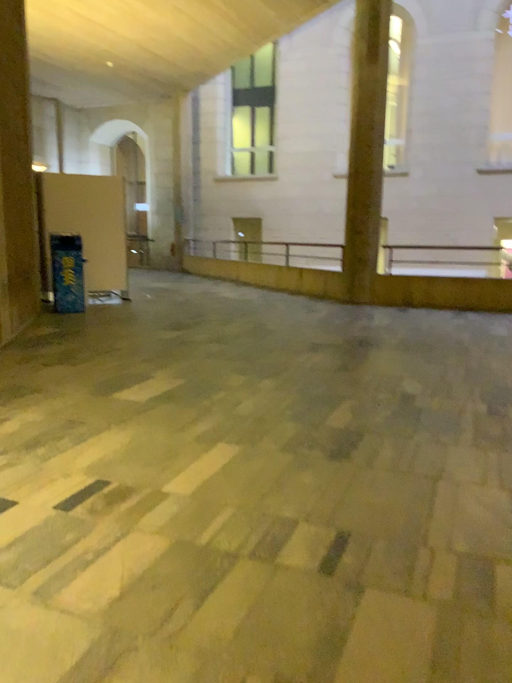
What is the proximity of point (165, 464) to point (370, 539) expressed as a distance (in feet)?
3.36

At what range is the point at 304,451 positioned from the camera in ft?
9.20

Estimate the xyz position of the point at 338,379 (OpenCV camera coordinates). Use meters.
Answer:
(0.61, 0.33, 4.13)

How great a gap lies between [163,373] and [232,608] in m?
2.75

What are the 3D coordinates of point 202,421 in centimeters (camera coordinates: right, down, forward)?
(-30, 50, 320)

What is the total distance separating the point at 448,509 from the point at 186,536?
1.03 m

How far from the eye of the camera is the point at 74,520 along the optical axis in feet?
6.92

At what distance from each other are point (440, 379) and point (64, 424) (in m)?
2.62

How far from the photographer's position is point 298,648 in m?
1.48

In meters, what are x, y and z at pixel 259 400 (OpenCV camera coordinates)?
(0.02, 0.42, 3.62)

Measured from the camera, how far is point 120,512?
2164 mm

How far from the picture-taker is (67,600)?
166cm

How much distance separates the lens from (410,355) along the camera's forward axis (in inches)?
193

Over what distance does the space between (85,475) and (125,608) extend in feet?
3.16

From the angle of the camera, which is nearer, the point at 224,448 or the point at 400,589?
the point at 400,589

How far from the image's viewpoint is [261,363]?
4602 millimetres

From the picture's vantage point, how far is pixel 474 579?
5.85 ft

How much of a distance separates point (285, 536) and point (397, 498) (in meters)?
0.55

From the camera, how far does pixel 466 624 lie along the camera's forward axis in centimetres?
158
